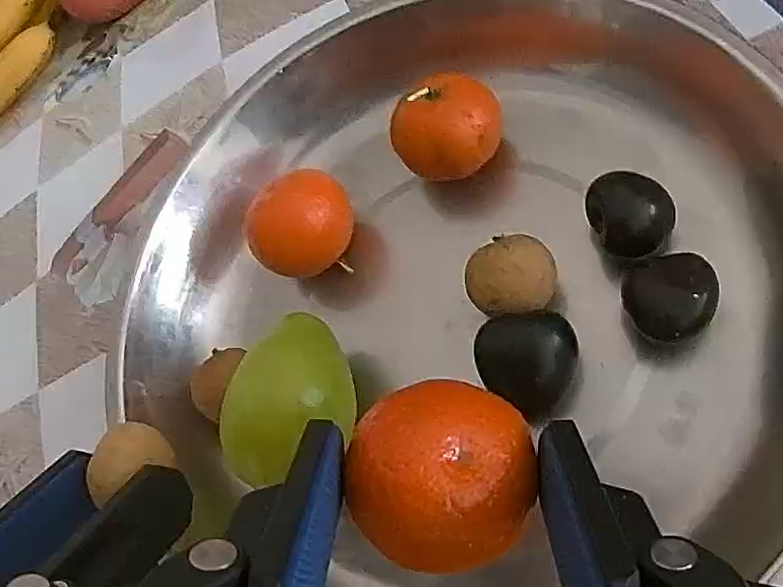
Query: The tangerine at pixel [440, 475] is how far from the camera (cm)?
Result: 10.9
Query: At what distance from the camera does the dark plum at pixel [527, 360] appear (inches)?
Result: 6.2
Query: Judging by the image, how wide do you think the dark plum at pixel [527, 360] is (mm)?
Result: 27
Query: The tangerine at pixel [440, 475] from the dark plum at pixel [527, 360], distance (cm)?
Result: 5.6
